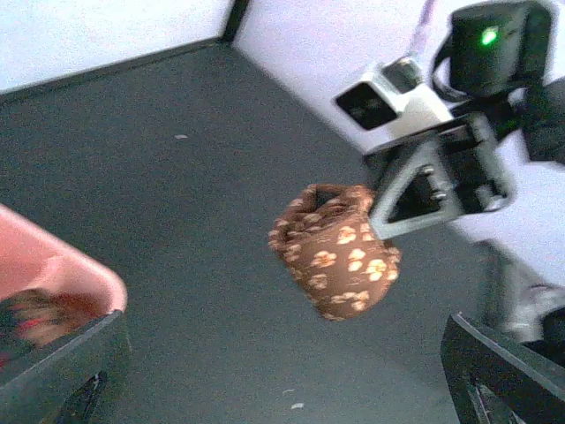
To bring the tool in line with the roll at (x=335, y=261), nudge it right.
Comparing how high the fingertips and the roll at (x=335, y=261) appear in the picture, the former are lower.
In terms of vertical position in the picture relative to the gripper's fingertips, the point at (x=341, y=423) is further down.
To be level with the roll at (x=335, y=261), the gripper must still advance 91 millimeters.
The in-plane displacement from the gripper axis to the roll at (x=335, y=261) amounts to 27 millimeters right and 35 millimeters down.
